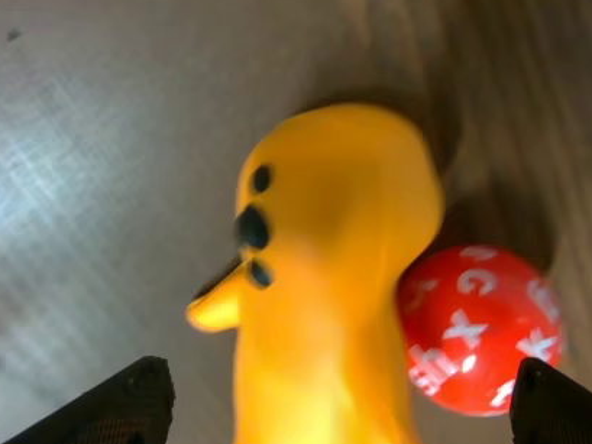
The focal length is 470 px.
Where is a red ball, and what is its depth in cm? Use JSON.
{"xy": [476, 301], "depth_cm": 16.2}
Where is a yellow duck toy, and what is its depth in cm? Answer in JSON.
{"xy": [337, 193], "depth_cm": 13.2}
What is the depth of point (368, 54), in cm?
18.2
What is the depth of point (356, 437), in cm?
14.6
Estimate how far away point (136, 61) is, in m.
0.17
